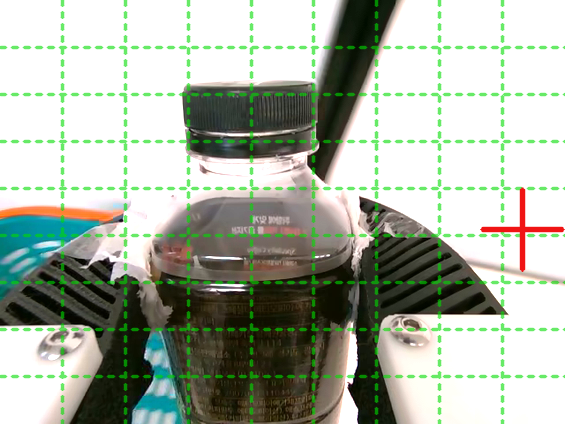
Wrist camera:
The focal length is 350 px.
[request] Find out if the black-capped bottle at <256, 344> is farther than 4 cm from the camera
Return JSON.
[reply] {"estimate": true}
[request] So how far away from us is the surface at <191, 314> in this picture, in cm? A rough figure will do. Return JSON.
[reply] {"estimate_cm": 9}
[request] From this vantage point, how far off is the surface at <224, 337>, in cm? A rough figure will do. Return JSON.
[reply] {"estimate_cm": 9}
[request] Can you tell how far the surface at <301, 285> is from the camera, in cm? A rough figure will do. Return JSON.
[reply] {"estimate_cm": 9}
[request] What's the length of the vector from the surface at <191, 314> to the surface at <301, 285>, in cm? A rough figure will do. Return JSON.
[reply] {"estimate_cm": 3}
